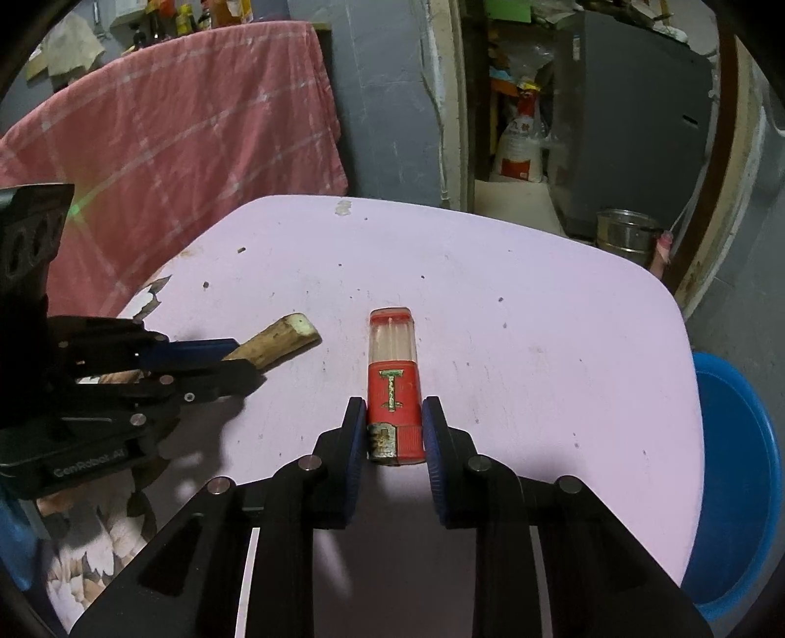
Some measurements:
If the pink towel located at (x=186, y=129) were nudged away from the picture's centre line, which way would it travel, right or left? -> Left
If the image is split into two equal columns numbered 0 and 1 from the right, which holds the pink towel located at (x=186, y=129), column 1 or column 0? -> Column 1
